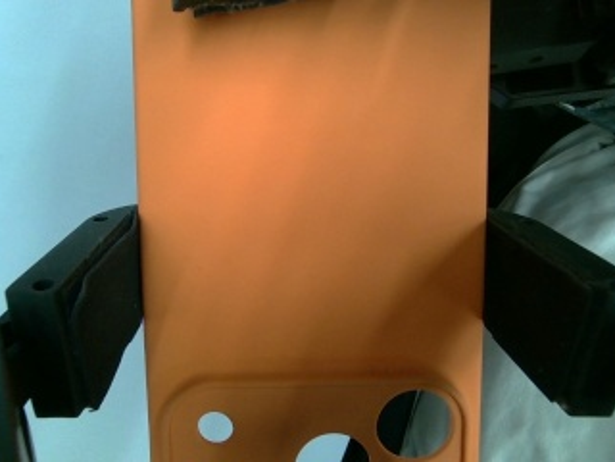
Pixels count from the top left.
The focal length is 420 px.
1. Report the depth value at pixel <329, 216>.
About 8.9 centimetres.
2. distance from pixel <148, 49> to the case seen at <312, 222>?
Best guess: 5.0 centimetres.
3. Would you say the case seen at <312, 222> or pixel <604, 170> is farther from the camera?
Pixel <604, 170>, I'd say.
4. Let me know whether pixel <41, 310> is farther from the camera than 4 centimetres. Write 1 for yes and 0 for no.
1
5. Estimate how far from the lens pixel <256, 106> is.
8.6 centimetres or so.
6. Distance of pixel <204, 308> from the lens?
I'd say 8.9 centimetres.
7. camera to pixel <148, 49> distance pls
Roughly 8.5 centimetres.
8. What's the camera depth reading for pixel <264, 414>?
That's 9.1 centimetres.
